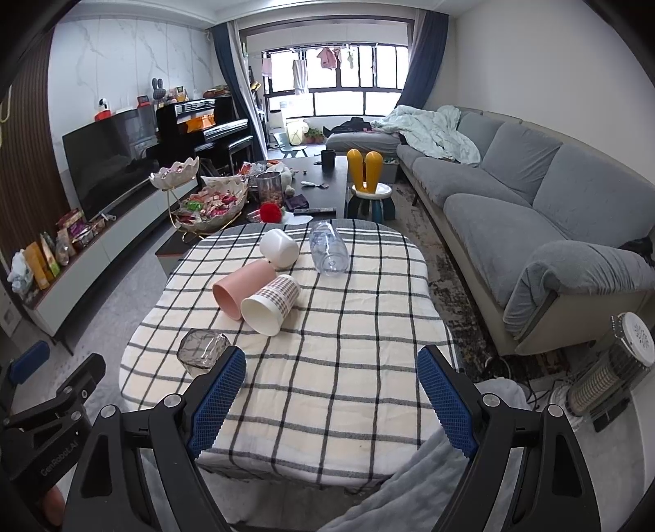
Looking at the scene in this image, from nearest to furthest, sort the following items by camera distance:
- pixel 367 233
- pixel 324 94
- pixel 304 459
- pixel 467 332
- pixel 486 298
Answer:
pixel 304 459 → pixel 367 233 → pixel 486 298 → pixel 467 332 → pixel 324 94

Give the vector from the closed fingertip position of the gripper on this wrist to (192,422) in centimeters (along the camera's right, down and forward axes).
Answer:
(-4.7, 1.0, -6.5)

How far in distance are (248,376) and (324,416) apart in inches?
4.95

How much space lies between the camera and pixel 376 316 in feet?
1.363

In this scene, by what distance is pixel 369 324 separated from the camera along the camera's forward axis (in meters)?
0.403

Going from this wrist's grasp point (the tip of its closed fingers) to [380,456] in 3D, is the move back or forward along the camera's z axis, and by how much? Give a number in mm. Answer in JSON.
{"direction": "forward", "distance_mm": 115}

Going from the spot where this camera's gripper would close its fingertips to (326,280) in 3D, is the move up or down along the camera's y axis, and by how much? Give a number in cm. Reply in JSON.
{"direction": "up", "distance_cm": 3.9}

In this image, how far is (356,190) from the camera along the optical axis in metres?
1.469

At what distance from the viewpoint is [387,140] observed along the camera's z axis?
7.123 ft

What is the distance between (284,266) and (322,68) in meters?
4.665

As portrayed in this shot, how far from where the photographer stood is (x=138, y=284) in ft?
4.196

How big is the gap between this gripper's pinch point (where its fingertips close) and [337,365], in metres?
0.235

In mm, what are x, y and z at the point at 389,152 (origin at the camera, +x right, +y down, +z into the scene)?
(580, -1271, 2216)

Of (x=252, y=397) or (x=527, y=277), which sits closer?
(x=252, y=397)

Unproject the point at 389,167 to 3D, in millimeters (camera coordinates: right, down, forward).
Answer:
(573, -1115, 2237)

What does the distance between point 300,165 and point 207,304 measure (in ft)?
4.267

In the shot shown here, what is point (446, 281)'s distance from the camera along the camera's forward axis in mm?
1191

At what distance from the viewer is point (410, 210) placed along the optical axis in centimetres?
181.0

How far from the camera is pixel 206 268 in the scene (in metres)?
0.534

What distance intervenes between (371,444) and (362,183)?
4.673ft

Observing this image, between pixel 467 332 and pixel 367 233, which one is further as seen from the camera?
pixel 467 332

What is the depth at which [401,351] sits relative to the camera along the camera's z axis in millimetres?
360

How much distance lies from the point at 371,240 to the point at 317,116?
4572 millimetres

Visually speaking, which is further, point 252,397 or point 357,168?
point 357,168

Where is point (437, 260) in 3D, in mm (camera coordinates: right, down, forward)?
(596, -121, 1332)

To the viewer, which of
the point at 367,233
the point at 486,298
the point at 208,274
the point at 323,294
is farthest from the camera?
the point at 486,298

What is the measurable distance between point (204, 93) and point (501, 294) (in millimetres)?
3669
